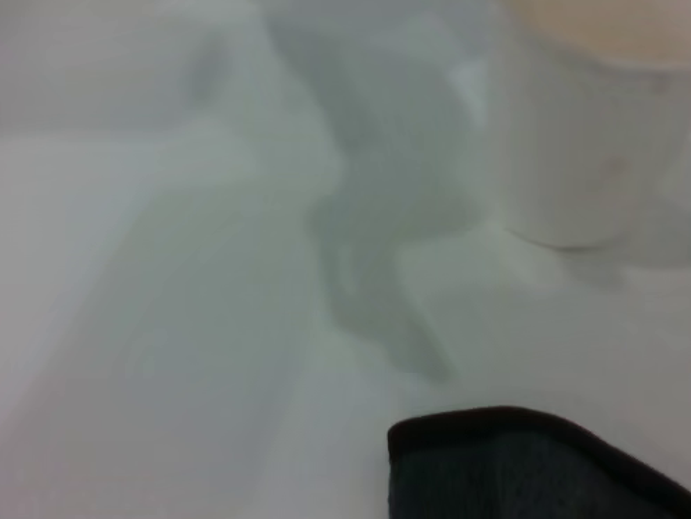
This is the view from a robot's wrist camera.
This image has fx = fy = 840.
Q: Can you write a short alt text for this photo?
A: A blurry view of a pale surface with shadows, a whitish cup-like object at the upper right and a dark, black-edged shape at the bottom right.
Q: For this photo, is point (588, 270) or point (484, 450) closer to the camera? Reply in plain English.
A: Point (484, 450), I think.
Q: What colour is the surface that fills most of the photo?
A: The surface is a pale greyish white.
Q: What's the distance from my viewpoint to point (157, 480)? Reply in plain English.
A: Approximately 233 millimeters.
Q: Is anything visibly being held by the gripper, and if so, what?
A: Nothing that can be seen.
Q: What depth does the camera see the cup @ (611, 95) at? Reply in plain English.
A: 225 millimeters from the camera.
